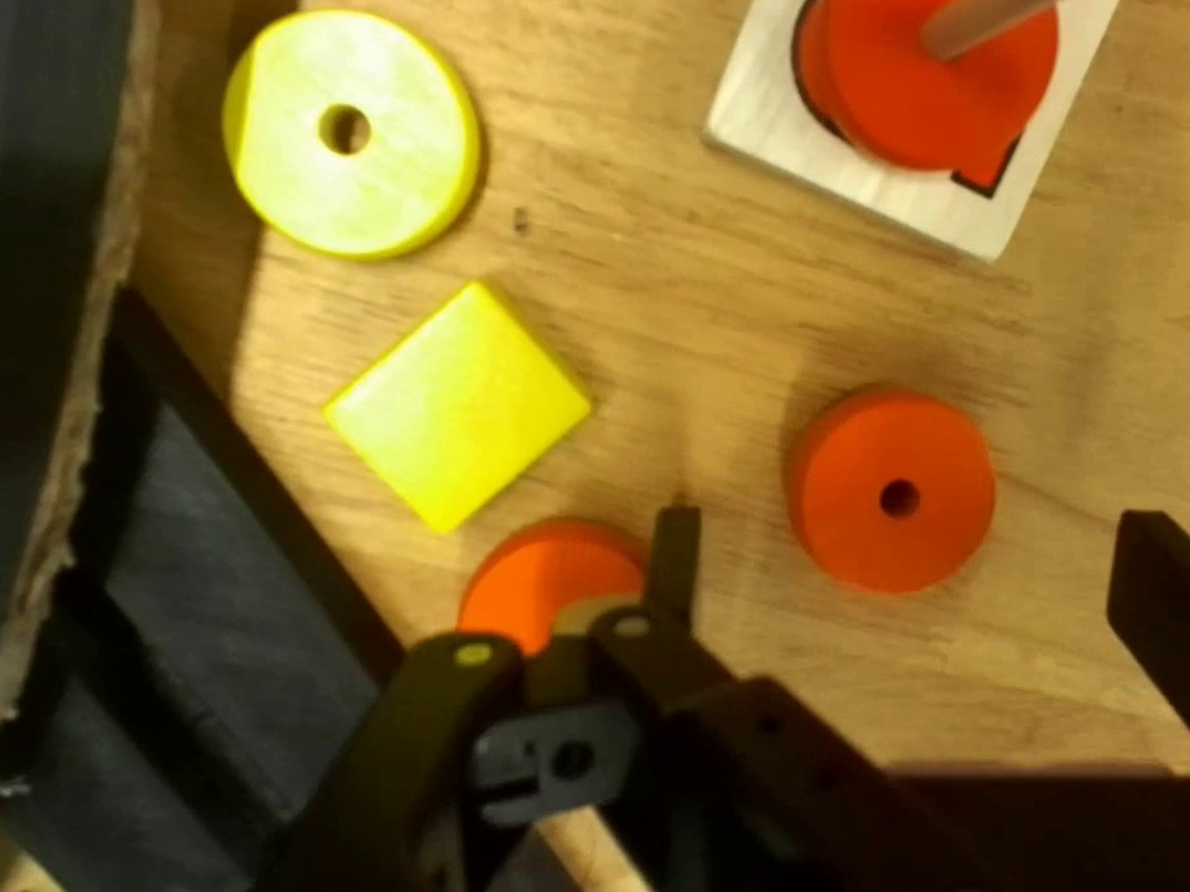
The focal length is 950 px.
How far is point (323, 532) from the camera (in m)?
0.169
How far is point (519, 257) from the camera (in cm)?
16.3
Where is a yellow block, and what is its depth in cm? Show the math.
Location: (458, 407)
Edge pixels: (378, 477), (536, 340)
Size in pixels = √((536 - 378)² + (477 - 340)²) = 209 px
Physical size ≈ 3.4 cm
Depth = focal length · physical size / size in pixels = 950 · 3.4 / 209 = 15.5 cm
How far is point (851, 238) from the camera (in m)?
0.169
